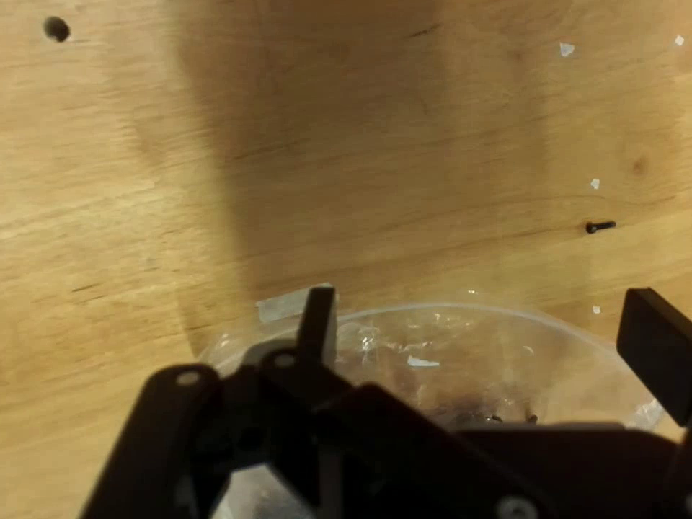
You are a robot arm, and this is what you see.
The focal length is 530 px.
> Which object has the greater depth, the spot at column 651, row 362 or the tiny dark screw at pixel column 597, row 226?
It's the tiny dark screw at pixel column 597, row 226.
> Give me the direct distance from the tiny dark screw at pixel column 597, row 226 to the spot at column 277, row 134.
Roughly 18.2 cm in a straight line.
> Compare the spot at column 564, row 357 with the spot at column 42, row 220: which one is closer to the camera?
It's the spot at column 42, row 220.
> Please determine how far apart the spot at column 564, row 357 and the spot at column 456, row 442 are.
They're about 26.1 cm apart.
